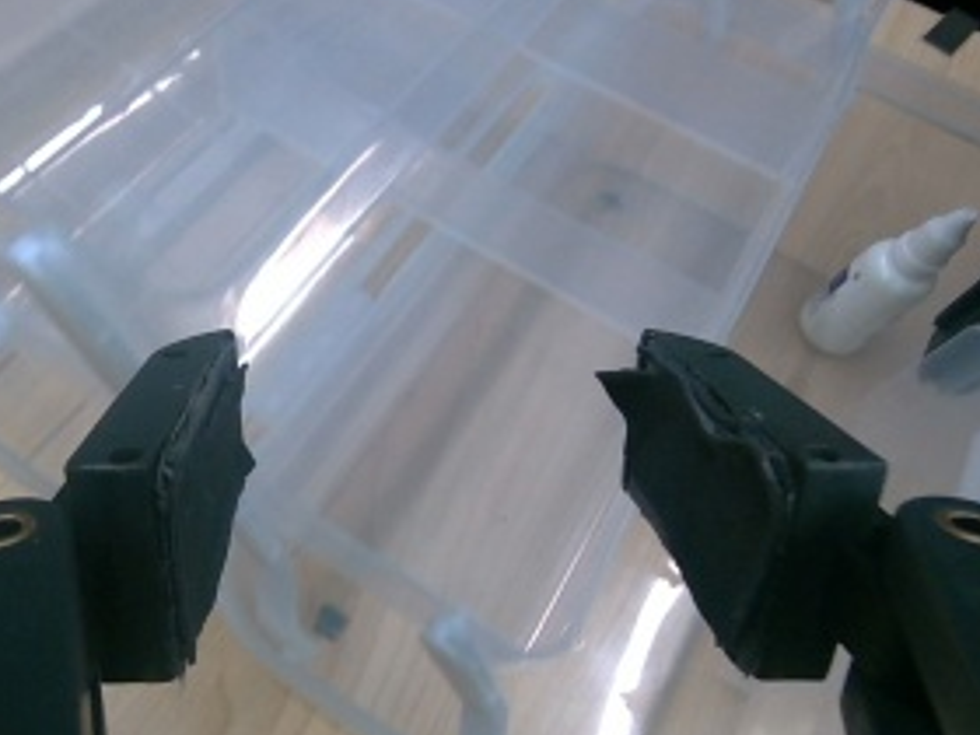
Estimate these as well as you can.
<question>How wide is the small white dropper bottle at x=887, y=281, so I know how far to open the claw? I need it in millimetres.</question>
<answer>Something like 30mm.</answer>
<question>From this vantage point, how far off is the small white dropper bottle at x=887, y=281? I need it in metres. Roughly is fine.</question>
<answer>Approximately 0.31m.</answer>
